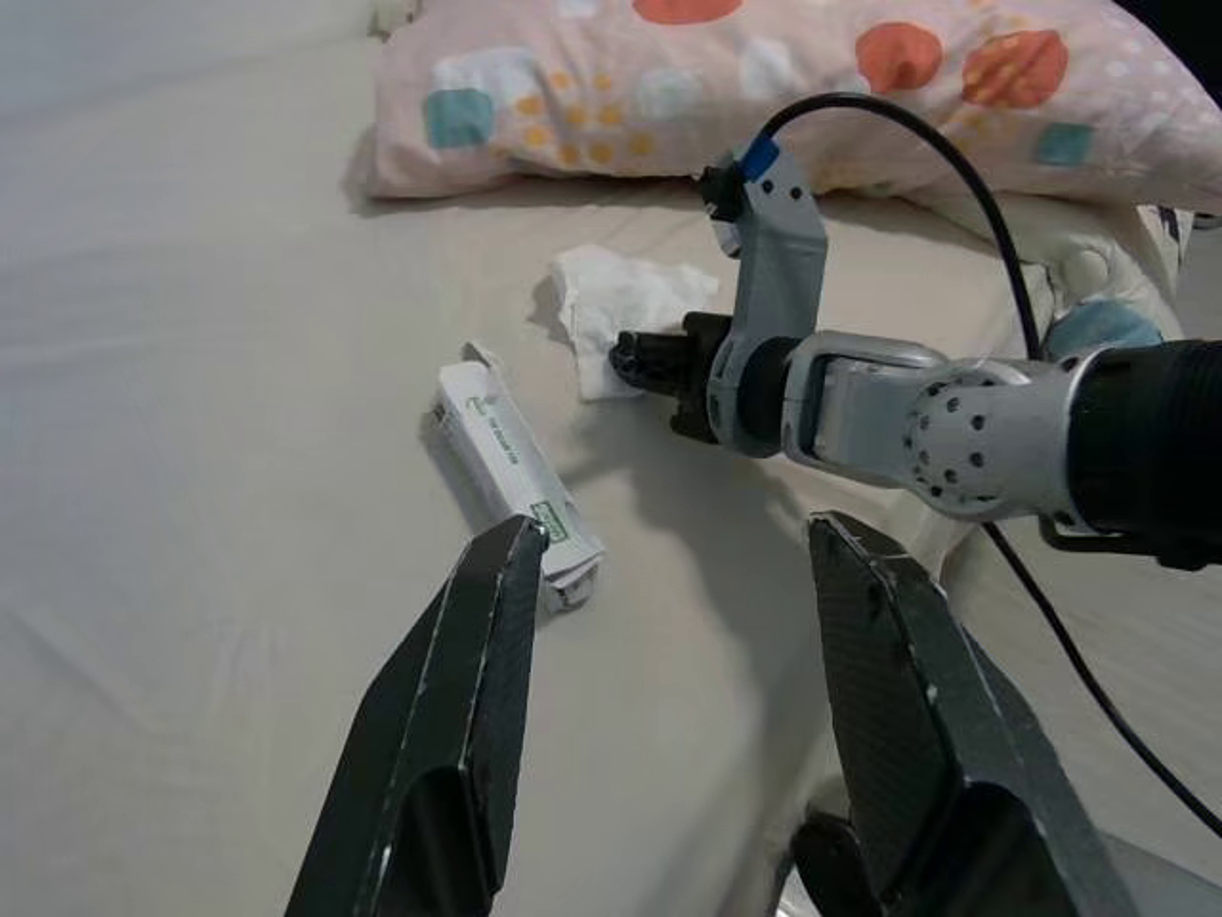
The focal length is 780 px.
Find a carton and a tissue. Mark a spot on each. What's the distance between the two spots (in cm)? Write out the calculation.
Carton: at (512, 476), depth ≈ 37.0 cm
Tissue: at (621, 308), depth ≈ 48.9 cm
Difference in the image plane ≈ 11.6 cm
Depth difference = 48.9 - 37.0 = 11.9 cm
Distance = sqrt(difference in the image plane^2 + depth difference^2) = sqrt(11.6^2 + 11.9^2) = 16.6 cm
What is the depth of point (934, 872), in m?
0.071
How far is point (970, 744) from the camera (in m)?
0.067
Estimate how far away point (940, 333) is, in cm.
51.3
